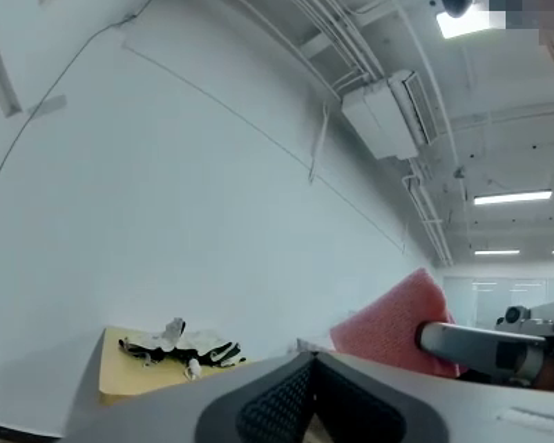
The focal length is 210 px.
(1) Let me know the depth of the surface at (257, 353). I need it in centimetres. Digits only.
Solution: 120.0
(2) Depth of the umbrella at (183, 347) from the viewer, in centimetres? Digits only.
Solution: 64.8
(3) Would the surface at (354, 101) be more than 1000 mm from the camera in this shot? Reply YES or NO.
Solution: YES
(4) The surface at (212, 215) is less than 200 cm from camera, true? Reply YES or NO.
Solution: YES
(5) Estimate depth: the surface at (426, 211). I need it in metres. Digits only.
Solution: 2.779
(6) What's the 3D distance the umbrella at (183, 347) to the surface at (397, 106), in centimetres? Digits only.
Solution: 228.3
